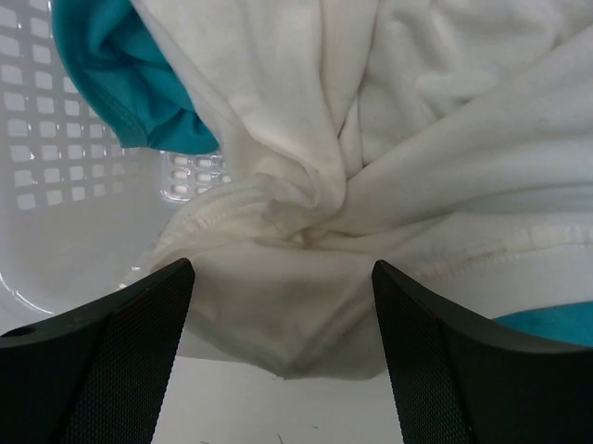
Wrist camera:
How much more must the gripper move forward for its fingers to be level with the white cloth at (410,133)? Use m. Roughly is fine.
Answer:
approx. 0.04m
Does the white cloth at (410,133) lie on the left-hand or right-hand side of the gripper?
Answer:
right
